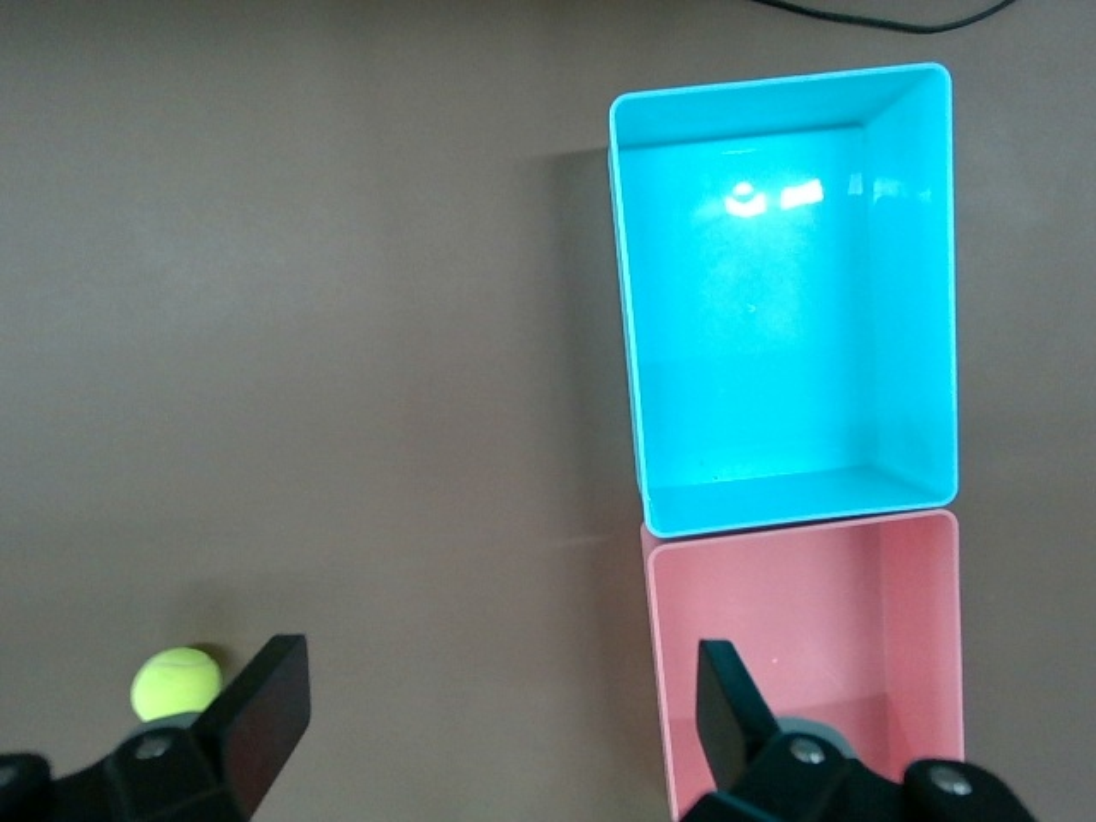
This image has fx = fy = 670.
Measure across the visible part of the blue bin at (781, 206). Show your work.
True span: about 31.9 cm
Opposite edges: (776, 79), (815, 519)
Span in pixels = sqrt((815 - 776)^2 + (519 - 79)^2) = 442 px
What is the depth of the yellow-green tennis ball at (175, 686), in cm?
58.8
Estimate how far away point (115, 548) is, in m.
0.591
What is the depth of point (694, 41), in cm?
54.0
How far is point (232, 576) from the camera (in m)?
0.597
